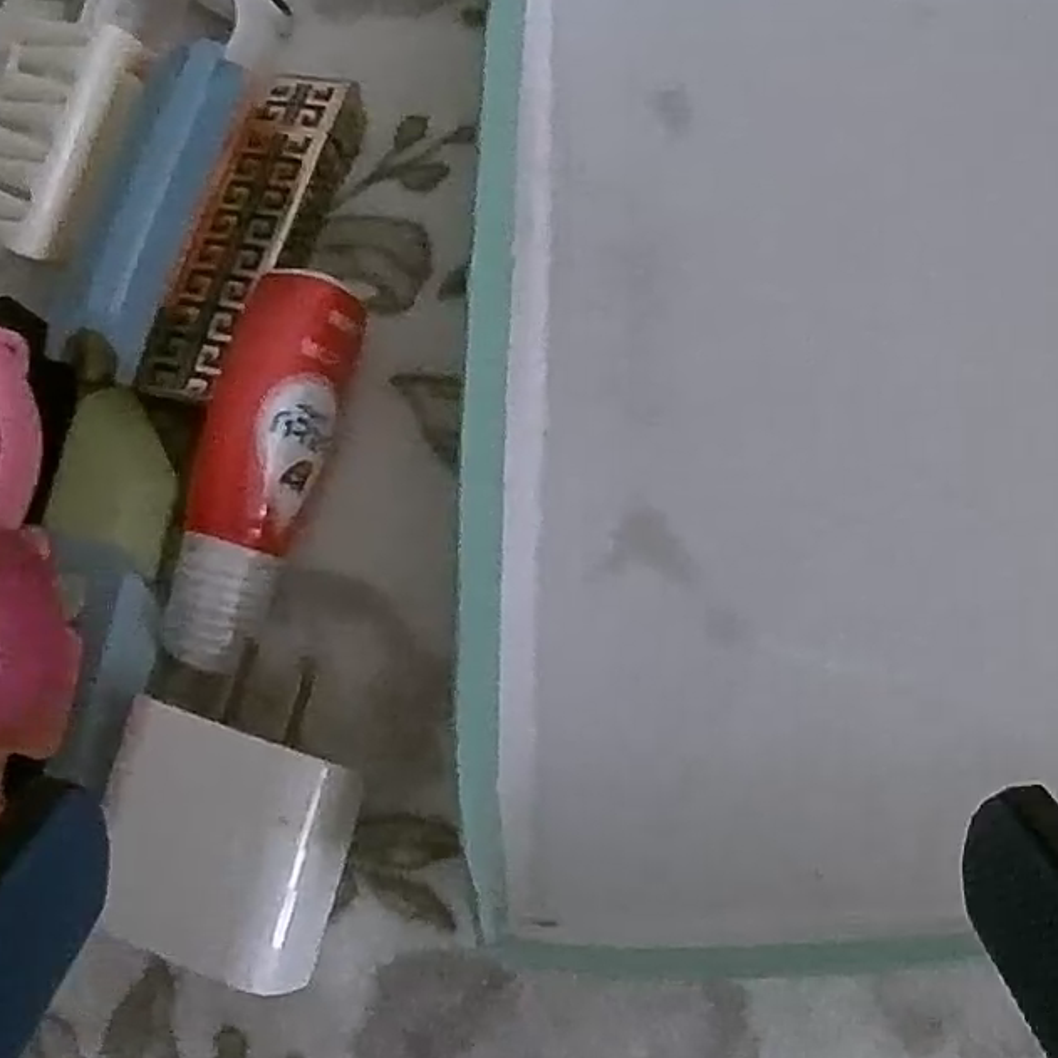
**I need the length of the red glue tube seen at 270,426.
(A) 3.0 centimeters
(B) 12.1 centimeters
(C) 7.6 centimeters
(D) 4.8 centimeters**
C

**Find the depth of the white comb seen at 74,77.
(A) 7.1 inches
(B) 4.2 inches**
A

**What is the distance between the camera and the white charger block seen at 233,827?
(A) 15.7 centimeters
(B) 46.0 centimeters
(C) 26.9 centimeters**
A

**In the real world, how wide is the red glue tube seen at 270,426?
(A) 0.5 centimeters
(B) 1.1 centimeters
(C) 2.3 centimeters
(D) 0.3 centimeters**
C

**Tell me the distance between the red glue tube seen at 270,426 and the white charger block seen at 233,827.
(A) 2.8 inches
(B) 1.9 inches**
A

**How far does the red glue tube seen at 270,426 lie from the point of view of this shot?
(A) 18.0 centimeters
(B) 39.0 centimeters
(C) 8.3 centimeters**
A

